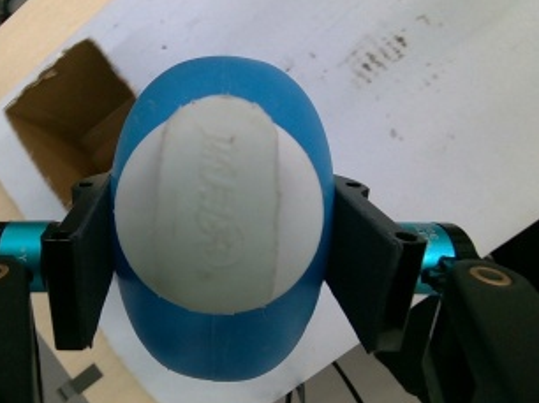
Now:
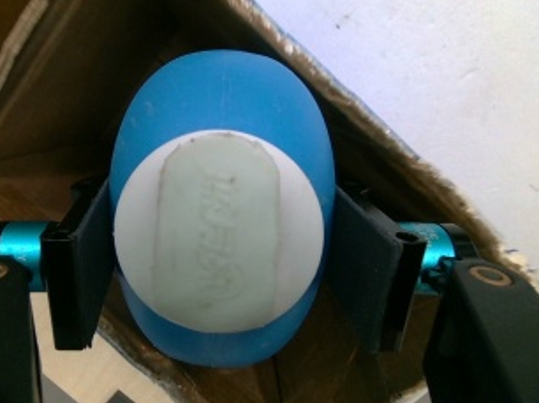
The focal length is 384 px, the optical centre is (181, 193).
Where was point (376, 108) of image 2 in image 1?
hidden
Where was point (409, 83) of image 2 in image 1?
hidden
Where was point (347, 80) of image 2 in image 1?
hidden
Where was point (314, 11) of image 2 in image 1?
hidden
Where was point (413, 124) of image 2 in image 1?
hidden
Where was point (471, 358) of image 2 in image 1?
on the gripper
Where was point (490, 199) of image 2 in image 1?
hidden
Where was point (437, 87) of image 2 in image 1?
hidden
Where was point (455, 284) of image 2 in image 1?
on the gripper
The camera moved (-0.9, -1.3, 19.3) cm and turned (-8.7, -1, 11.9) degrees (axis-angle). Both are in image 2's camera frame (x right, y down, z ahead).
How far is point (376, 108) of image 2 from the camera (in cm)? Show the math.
Match in image 1: hidden, so can't triangulate
Estimated depth ≈ 24.5 cm
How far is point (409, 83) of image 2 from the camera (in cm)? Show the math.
Match in image 1: hidden, so can't triangulate
Estimated depth ≈ 24.0 cm
